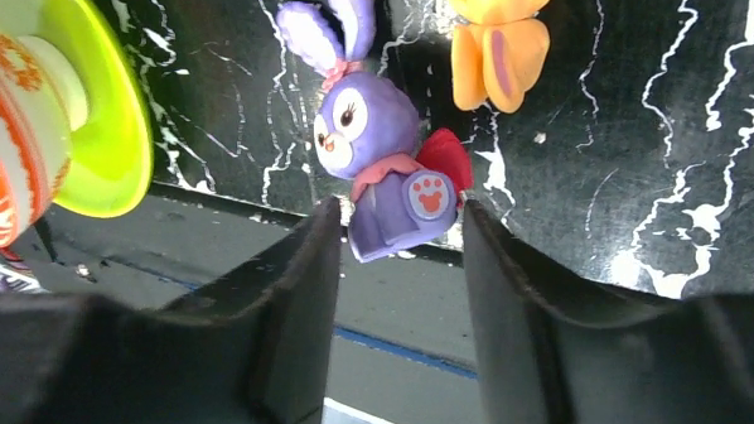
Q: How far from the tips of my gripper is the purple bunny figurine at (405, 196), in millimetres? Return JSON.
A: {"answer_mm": 19}
